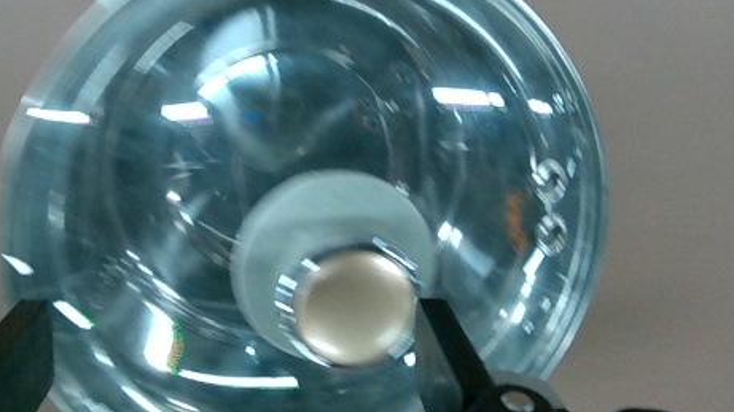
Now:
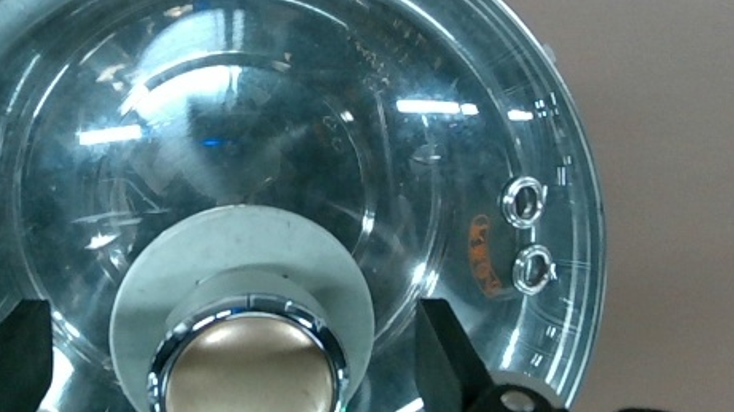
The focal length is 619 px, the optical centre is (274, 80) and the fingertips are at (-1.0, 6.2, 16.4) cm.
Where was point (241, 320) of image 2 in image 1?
[350, 255]
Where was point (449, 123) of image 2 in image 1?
[476, 112]
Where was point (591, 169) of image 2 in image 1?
[600, 157]
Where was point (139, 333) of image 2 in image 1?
[265, 263]
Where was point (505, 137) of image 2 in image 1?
[529, 125]
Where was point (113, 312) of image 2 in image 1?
[244, 247]
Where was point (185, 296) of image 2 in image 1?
[303, 237]
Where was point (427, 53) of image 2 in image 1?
[461, 51]
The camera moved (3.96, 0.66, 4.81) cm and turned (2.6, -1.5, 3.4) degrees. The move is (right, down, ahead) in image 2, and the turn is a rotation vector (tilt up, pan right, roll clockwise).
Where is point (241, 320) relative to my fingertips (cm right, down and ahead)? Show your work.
Same point in image 1: (350, 255)
Lens distortion: small
Without the rotation = (350, 255) rotated by (-2.6, 1.5, -3.4) degrees = (379, 281)
Shift in x = 379 - 241 = 138 px
Pixels from centre = 379 - 274 = 105 px
Depth = (focal length * move right - pixels from centre * move ahead) / shift = (619 * 3.96 - 105 * 4.81) / 138 = (2451.24 - 505.05) / 138 = 1946.19 / 138 = 14.1 cm
Right of the camera = (x - centre x) * depth / focal length = (241 - 274) * 14.1 / 619 = -0.8 cm
Down from the camera = (y - centre y) * depth / focal length = (320 - 80) * 14.1 / 619 = 5.5 cm
From the fingertips = (right, down, depth) - fingertips = (-0.8, 5.5, 14.1) - (-1.0, 6.2, 16.4) = (0.2, -0.7, -2.3) cm
Between the fingers? yes
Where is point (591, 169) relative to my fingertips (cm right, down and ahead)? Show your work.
Same point in image 1: (600, 157)
Lens distortion: small
Without the rotation = (600, 157) rotated by (-2.6, 1.5, -3.4) degrees = (628, 167)
Shift in x = 628 - 591 = 37 px
Pixels from centre = 628 - 274 = 354 px
Depth = (focal length * move right - pixels from centre * move ahead) / shift = (619 * 3.96 - 354 * 4.81) / 37 = (2451.24 - 1702.74) / 37 = 748.5 / 37 = 20.2 cm
Right of the camera = (x - centre x) * depth / focal length = (591 - 274) * 20.2 / 619 = 10.3 cm
Down from the camera = (y - centre y) * depth / focal length = (169 - 80) * 20.2 / 619 = 2.9 cm
From the fingertips = (right, down, depth) - fingertips = (10.3, 2.9, 20.2) - (-1.0, 6.2, 16.4) = (11.3, -3.3, 3.8) cm
Between the fingers? no
